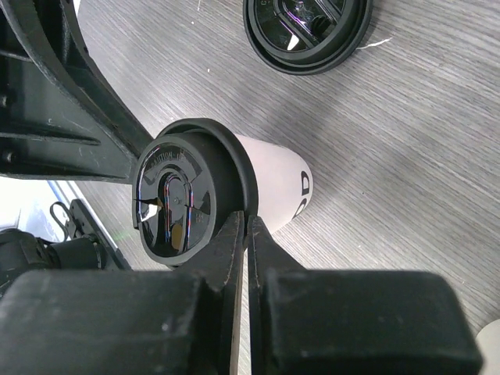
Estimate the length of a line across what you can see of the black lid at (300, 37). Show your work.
Real size ~ 8.0 cm
Endpoints: (248, 37), (362, 37)
Apparent size = 362 - 248 = 114 px
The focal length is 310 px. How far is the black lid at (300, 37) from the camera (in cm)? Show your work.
Depth = focal length * real size / apparent size = 310 * 8.0 / 114 = 21.8 cm
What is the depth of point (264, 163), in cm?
17.9
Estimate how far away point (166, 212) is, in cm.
16.8
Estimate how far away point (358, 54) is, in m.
0.220
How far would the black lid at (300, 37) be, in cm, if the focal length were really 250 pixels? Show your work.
Depth = focal length * real size / apparent size = 250 * 8.0 / 114 = 17.5 cm
